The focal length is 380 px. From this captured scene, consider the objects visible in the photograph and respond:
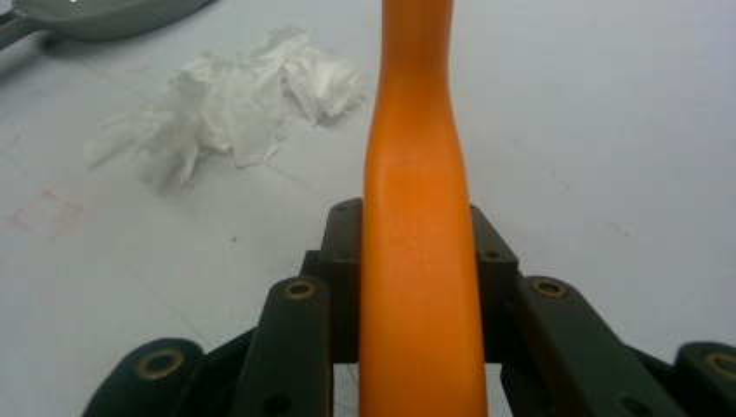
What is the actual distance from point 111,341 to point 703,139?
12.56 inches

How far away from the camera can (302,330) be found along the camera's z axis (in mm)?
61

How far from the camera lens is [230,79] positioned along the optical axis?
0.23m

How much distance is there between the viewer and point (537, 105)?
22.8 cm

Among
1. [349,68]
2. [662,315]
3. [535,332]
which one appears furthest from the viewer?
[349,68]

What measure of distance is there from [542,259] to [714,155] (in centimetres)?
11.1

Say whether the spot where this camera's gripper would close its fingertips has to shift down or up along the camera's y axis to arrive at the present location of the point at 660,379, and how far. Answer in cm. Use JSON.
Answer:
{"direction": "down", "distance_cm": 2.1}

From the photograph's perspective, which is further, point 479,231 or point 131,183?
point 131,183

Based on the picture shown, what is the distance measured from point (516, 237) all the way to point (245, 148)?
0.555ft

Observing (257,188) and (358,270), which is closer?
(358,270)

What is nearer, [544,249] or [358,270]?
[358,270]

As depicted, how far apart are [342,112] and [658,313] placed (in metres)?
0.20

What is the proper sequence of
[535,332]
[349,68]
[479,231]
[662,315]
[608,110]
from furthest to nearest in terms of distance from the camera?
[349,68]
[608,110]
[662,315]
[479,231]
[535,332]

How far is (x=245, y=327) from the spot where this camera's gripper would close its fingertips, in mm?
104

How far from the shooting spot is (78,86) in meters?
0.31

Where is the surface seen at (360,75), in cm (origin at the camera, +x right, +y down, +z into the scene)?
(-0.5, -9.3, 26.6)

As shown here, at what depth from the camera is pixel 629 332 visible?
0.15 m

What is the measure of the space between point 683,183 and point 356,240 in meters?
0.19

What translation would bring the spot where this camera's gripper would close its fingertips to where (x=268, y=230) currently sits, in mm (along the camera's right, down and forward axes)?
(-63, 5, 93)

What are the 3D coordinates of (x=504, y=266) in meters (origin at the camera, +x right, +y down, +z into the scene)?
(0.028, 0.012, 0.077)

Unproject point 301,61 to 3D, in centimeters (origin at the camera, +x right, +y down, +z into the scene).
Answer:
(-4.4, -9.7, 25.0)

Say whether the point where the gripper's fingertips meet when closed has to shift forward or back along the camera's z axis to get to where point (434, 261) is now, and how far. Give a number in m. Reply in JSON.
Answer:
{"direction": "back", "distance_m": 0.040}

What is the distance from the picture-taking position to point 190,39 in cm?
32.7

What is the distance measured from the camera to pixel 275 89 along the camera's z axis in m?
0.25

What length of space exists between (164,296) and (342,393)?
0.10 metres

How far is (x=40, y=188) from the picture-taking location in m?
0.25

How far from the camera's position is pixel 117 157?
0.25m
